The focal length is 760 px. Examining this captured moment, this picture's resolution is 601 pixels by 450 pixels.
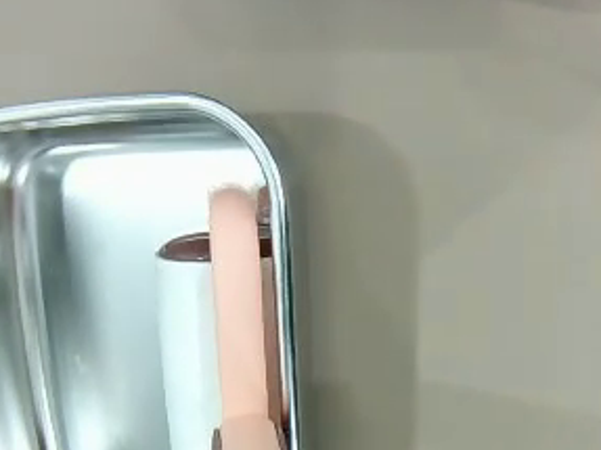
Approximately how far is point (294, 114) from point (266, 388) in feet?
0.314

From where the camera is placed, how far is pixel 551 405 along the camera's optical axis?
0.775 ft

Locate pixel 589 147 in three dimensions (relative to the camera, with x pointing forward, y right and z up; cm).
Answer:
(22.3, 8.8, 2.6)

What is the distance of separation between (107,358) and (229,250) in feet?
0.347

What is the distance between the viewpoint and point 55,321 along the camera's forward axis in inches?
10.89

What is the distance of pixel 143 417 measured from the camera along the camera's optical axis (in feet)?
0.901

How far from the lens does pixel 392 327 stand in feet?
0.808

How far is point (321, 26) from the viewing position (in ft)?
0.783

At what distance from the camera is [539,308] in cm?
23.3

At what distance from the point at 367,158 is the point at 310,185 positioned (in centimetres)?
2.1

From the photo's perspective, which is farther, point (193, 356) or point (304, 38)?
point (304, 38)

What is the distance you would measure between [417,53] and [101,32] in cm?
11.0

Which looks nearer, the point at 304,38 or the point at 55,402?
the point at 304,38

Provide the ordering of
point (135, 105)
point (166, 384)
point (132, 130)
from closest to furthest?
point (135, 105) < point (166, 384) < point (132, 130)

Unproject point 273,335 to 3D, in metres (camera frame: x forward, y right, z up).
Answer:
(0.204, -0.008, -0.030)

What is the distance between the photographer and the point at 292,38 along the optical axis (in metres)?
0.242

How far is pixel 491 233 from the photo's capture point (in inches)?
9.22

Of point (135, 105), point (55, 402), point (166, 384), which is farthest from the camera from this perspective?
point (55, 402)

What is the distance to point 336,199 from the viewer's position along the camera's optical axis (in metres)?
0.245

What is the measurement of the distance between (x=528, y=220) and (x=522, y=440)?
7.5 centimetres

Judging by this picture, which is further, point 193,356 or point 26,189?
point 26,189

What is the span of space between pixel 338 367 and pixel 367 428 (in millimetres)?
24

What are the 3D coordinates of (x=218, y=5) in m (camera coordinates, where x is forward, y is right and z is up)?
(0.246, -0.028, 0.073)
